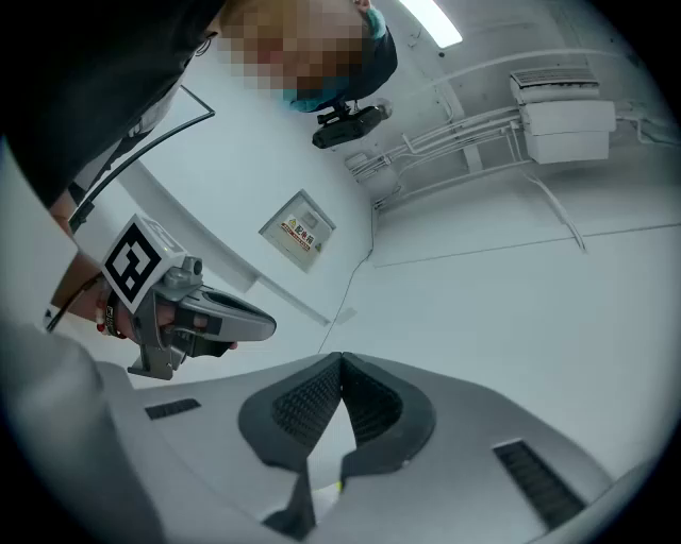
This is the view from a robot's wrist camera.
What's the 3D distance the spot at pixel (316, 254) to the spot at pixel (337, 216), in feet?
1.5
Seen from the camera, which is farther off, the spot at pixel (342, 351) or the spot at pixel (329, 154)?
spot at pixel (329, 154)
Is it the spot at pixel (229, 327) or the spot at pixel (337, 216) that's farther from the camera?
spot at pixel (337, 216)
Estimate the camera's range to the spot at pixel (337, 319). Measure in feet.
4.3
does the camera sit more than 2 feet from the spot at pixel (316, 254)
Yes.
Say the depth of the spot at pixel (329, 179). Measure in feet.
4.8
